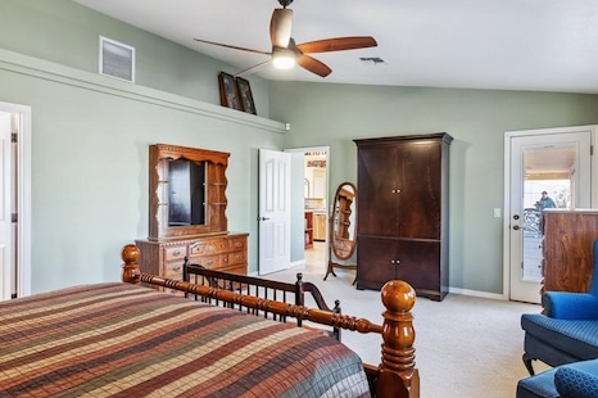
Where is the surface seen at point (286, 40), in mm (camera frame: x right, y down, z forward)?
(-101, -1219, 3128)

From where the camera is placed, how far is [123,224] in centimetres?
445

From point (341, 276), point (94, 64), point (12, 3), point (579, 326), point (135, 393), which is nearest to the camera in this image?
point (135, 393)

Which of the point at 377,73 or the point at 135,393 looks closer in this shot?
the point at 135,393

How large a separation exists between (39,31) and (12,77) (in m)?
0.59

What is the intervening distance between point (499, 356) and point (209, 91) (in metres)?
4.62

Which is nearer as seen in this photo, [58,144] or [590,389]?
[590,389]

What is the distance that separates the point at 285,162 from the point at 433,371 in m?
4.31

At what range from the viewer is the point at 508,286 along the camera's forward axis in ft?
17.5

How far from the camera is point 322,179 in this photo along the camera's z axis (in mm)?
12012

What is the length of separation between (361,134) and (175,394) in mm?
5568

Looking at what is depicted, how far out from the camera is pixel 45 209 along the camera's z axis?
3690 millimetres

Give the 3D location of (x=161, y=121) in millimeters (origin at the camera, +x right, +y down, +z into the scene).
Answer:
(-1696, -951, 4868)

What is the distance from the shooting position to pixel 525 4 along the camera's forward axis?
9.16 feet

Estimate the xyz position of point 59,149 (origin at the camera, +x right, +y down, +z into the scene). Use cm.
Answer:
(-234, -48, 380)

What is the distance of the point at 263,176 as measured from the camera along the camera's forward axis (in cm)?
640

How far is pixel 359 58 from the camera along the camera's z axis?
4.57 meters

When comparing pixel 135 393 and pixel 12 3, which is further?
pixel 12 3

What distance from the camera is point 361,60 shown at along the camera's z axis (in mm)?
4683

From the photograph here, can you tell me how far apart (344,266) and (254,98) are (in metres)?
3.06

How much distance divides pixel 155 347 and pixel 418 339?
304 cm

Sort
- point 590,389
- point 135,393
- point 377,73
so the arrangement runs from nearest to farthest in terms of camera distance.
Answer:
point 135,393
point 590,389
point 377,73

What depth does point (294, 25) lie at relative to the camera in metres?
3.84
